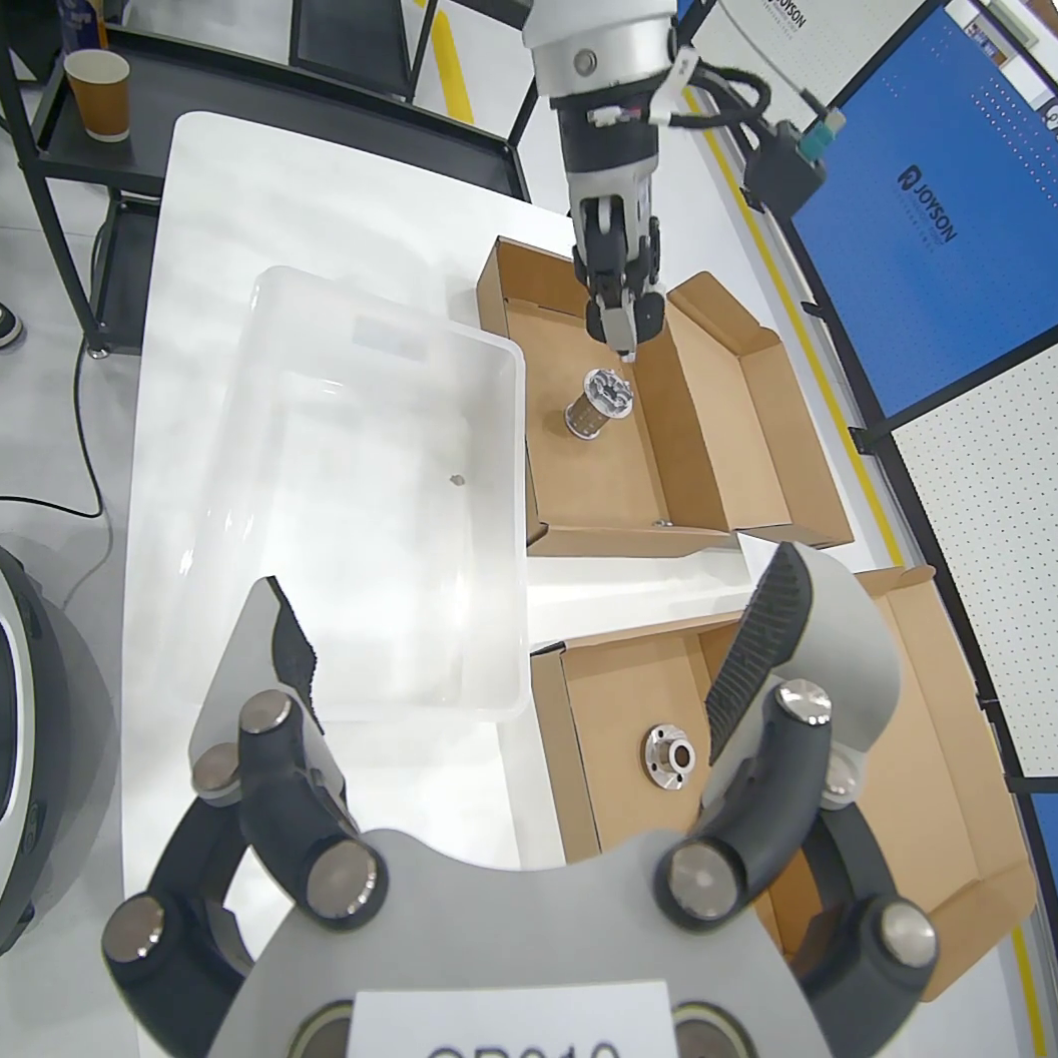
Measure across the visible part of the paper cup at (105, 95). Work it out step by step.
Physical size ≈ 6.8 cm
Endpoints: (74, 95), (128, 95)
Size in pixels = 128 − 74 = 54 px
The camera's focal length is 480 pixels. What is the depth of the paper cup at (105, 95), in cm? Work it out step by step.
Distance = focal length × physical size / size in pixels = 480 × 6.8 / 54 = 60.4 cm
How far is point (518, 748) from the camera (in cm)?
37.3
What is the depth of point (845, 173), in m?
2.162
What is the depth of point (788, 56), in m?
2.265
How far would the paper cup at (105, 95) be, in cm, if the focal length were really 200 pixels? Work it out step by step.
Distance = focal length × physical size / size in pixels = 200 × 6.8 / 54 = 25.2 cm
